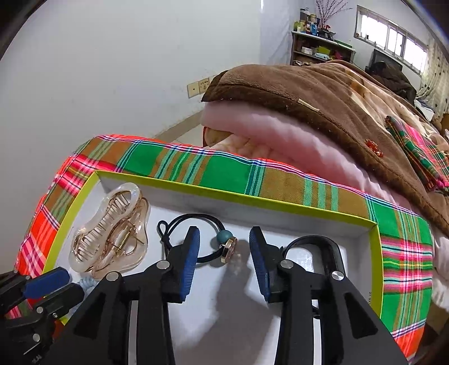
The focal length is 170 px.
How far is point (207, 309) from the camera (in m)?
0.102
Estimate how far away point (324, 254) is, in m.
0.111
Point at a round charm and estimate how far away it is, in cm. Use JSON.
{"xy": [229, 246], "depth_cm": 11.8}
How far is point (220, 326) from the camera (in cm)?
9.4
